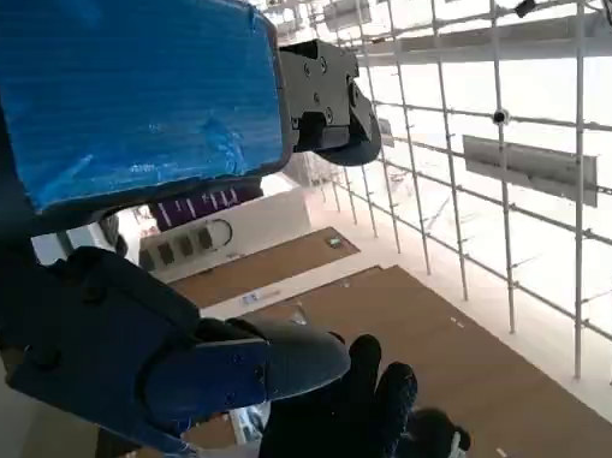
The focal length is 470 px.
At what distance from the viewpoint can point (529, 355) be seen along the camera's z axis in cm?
297.4

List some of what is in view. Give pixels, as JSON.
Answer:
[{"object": "glove", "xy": [352, 454]}]

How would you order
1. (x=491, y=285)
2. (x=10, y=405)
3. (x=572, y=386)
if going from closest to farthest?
1. (x=10, y=405)
2. (x=572, y=386)
3. (x=491, y=285)

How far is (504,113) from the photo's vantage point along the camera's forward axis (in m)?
3.093

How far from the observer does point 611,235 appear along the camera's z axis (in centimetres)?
274.4

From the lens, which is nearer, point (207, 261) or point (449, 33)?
point (449, 33)

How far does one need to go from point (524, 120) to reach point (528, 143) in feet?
0.495

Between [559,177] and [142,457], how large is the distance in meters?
2.820

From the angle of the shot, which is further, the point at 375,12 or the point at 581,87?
the point at 375,12

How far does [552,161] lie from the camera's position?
2.901 meters

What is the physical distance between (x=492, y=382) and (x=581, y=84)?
5.523ft

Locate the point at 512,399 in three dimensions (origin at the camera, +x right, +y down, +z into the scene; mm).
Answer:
(1124, 929, 2543)

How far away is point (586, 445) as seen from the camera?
2195 mm

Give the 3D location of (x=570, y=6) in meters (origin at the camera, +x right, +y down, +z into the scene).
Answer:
(1.319, -1.109, 2.433)

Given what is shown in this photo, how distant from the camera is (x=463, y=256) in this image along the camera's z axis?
12.995 feet

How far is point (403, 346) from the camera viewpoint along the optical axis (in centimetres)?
315.3

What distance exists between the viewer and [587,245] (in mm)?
2912

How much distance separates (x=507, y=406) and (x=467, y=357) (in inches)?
17.98
